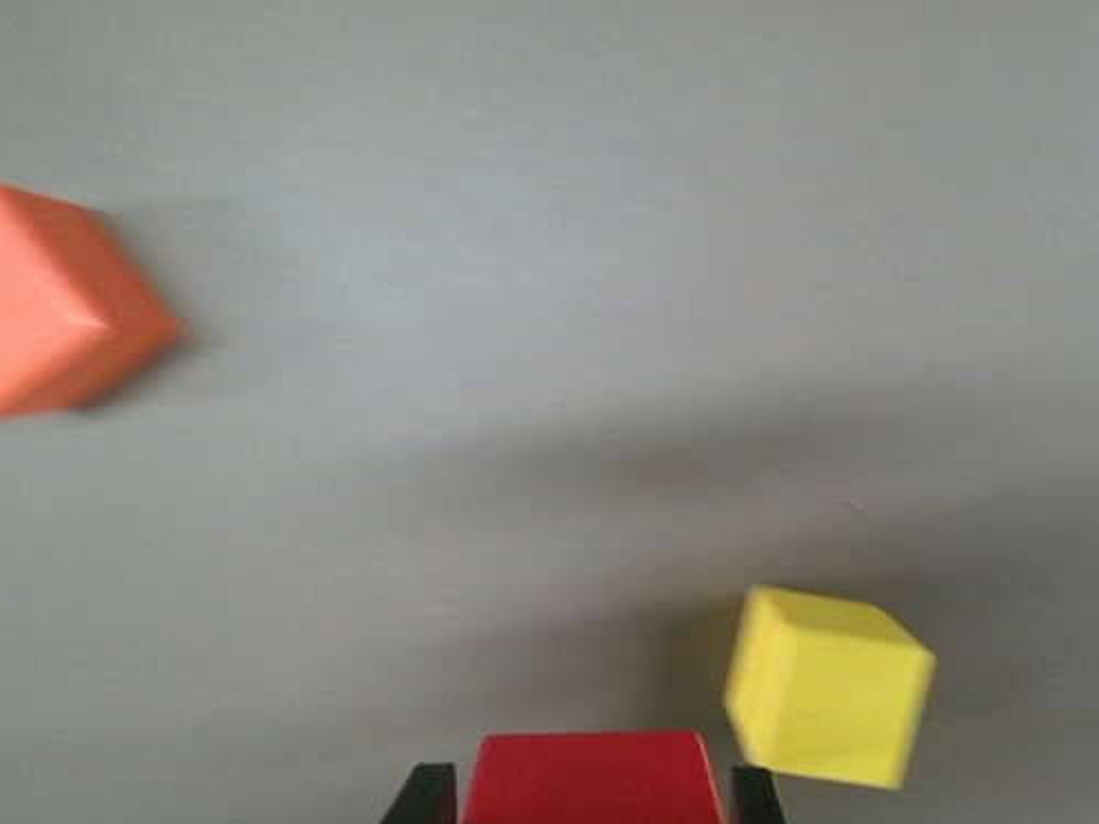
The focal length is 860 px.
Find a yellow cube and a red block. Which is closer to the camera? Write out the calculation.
Yellow cube: at (827, 687), depth ≈ 27.6 cm
Red block: at (43, 316), depth ≈ 23.8 cm
Compare the depths: 23.8 < 27.6
Closer: red block
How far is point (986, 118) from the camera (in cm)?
30.0
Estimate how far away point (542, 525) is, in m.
0.311
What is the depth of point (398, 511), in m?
0.306
